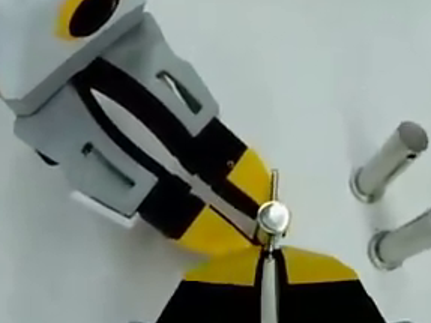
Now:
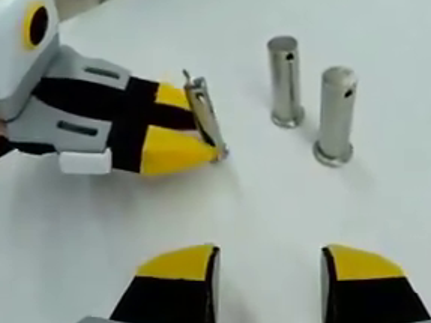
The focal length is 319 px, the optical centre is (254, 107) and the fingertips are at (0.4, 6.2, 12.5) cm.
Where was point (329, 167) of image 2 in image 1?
[374, 267]
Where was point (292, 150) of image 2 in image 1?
[352, 228]
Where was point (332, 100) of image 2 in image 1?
[421, 231]
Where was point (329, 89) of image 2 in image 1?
[427, 221]
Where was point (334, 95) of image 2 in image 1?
[426, 230]
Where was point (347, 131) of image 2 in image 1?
[410, 255]
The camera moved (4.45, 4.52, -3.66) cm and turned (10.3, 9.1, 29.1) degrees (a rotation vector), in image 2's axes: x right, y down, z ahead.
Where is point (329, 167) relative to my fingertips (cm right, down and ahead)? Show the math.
In image 1: (374, 267)
Lens distortion: too large to triangulate
Depth by eye ≈ 20.1 cm
Right of the camera ≈ 4.9 cm
Down from the camera ≈ 3.9 cm
From the fingertips = (right, down, depth) - fingertips = (4.9, 3.9, 20.1) - (0.4, 6.2, 12.5) = (4.5, -2.3, 7.6) cm
Would closing now pinch that exact spot? no
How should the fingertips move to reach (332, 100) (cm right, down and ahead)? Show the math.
In image 1: (421, 231)
Lens distortion: large, but it mostly cancels out here
Without the rotation = (421, 231) rotated by (-10.3, -9.1, -29.1) degrees = (422, 200)
Shift in y = 200 - 100 = 100 px
Pixels from centre = 200 - 107 = 93 px
Depth = (focal length * move down - pixels from centre * move ahead) / shift = (319 * 4.52 - 93 * (-3.66)) / 100 = (1441.88 - (-340.38)) / 100 = 1782.26 / 100 = 17.8 cm
Right of the camera = (x - centre x) * depth / focal length = (332 - 254) * 17.8 / 319 = 4.4 cm
Down from the camera = (y - centre y) * depth / focal length = (100 - 107) * 17.8 / 319 = -0.4 cm
From the fingertips = (right, down, depth) - fingertips = (4.4, -0.4, 17.8) - (0.4, 6.2, 12.5) = (4.0, -6.6, 5.3) cm
Would closing now pinch that exact spot? no
